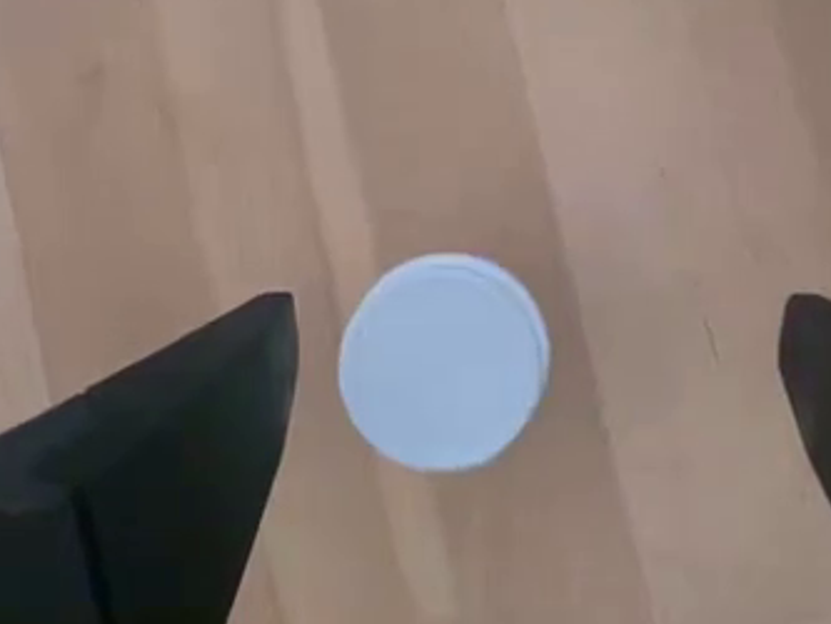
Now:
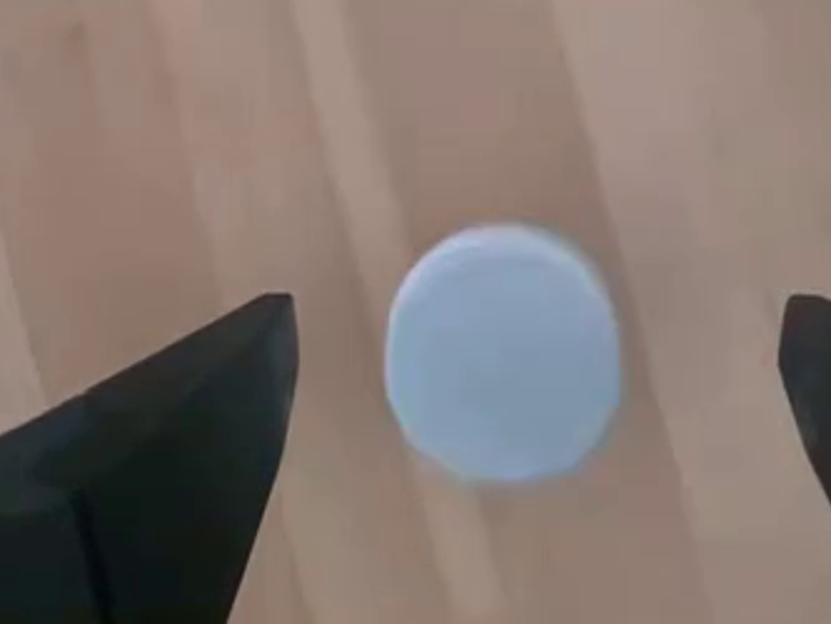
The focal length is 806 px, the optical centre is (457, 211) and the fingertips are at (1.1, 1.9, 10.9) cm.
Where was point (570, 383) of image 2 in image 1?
[497, 385]
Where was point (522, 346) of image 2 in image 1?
[457, 352]
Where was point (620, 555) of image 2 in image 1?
[569, 561]
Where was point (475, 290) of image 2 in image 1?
[417, 302]
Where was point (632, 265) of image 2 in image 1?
[584, 294]
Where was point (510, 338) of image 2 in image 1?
[446, 345]
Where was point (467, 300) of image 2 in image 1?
[411, 311]
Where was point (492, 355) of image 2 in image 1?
[431, 359]
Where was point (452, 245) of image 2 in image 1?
[407, 268]
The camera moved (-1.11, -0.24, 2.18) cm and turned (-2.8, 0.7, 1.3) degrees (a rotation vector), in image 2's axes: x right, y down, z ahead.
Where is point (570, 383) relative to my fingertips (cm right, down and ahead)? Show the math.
Match in image 1: (497, 385)
Lens distortion: small
Without the rotation = (497, 385) rotated by (2.8, -0.7, -1.3) degrees = (490, 343)
Disparity in x = 490 - 570 = -80 px
Pixels from centre = 490 - 457 = 33 px
Depth = (focal length * move right - pixels from centre * move ahead) / disparity = (806 * (-1.11) - 33 * 2.18) / (-80) = (-894.66 - 71.94) / (-80) = -966.6 / (-80) = 12.1 cm
Right of the camera = (x - centre x) * depth / focal length = (570 - 457) * 12.1 / 806 = 1.7 cm
Down from the camera = (y - centre y) * depth / focal length = (383 - 211) * 12.1 / 806 = 2.6 cm
Offset = (right, down, depth) - fingertips = (1.7, 2.6, 12.1) - (1.1, 1.9, 10.9) = (0.6, 0.7, 1.2) cm
If I closed now, would that point be between the fingertips? maybe
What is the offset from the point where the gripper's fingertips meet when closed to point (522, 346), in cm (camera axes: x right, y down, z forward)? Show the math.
Match in image 1: (457, 352)
Lens distortion: small
Without the rotation = (457, 352) rotated by (2.8, -0.7, -1.3) degrees = (450, 312)
Disparity in x = 450 - 522 = -72 px
Pixels from centre = 450 - 457 = -7 px
Depth = (focal length * move right - pixels from centre * move ahead) / disparity = (806 * (-1.11) - (-7) * 2.18) / (-72) = (-894.66 - (-15.26)) / (-72) = -879.4 / (-72) = 12.2 cm
Right of the camera = (x - centre x) * depth / focal length = (522 - 457) * 12.2 / 806 = 1.0 cm
Down from the camera = (y - centre y) * depth / focal length = (346 - 211) * 12.2 / 806 = 2.0 cm
Offset = (right, down, depth) - fingertips = (1.0, 2.0, 12.2) - (1.1, 1.9, 10.9) = (-0.1, 0.1, 1.3) cm
If I closed now, would that point be between the fingertips? maybe
